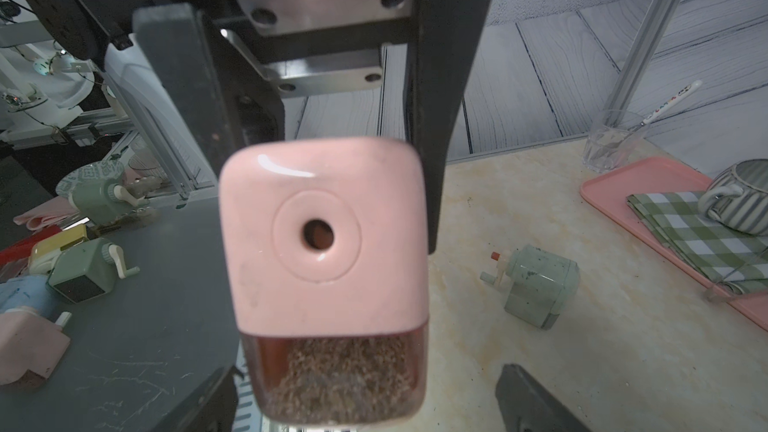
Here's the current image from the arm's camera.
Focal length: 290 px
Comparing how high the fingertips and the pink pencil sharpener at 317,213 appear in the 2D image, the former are lower.
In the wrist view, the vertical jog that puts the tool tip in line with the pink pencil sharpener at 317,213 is 2 in up.
